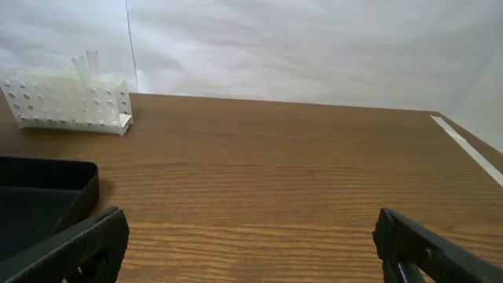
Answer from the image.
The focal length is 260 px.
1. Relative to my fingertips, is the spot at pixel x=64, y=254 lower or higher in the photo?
Lower.
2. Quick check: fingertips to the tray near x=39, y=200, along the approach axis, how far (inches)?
About 6.6 inches.
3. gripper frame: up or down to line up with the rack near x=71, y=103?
Down.
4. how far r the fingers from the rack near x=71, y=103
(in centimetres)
About 44.4 centimetres.
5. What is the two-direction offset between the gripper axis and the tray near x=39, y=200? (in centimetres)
Left by 26.6 centimetres, then down by 13.9 centimetres.
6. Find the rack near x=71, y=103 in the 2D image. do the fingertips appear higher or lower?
Lower.
